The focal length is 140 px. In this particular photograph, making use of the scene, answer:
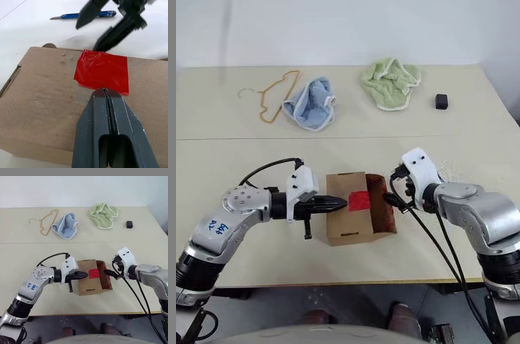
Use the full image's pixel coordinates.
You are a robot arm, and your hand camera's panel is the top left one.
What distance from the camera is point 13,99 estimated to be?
10.3 cm

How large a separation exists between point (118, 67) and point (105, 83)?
0.80 inches

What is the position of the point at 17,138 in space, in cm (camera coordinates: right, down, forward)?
(-4.0, 3.3, 8.5)

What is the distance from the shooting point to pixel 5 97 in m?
0.105

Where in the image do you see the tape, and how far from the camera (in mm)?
(101, 71), 119 mm

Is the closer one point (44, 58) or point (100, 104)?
point (100, 104)

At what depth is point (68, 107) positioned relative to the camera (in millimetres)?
97

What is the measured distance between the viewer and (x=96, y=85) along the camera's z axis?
0.109m

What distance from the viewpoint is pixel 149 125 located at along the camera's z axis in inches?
3.52

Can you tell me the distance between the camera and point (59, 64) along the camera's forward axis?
0.125m

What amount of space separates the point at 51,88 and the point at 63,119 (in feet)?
0.095

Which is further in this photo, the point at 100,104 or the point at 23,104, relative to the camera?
the point at 23,104

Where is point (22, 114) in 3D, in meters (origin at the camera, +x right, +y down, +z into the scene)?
(-0.041, 0.021, 0.096)

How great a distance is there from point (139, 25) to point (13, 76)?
147 millimetres

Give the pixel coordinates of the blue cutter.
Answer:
(71, 16)

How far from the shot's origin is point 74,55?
13.2 cm

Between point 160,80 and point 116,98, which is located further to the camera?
point 160,80

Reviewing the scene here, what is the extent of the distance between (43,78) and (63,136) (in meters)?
0.052

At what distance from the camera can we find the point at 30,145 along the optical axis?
9.0 cm
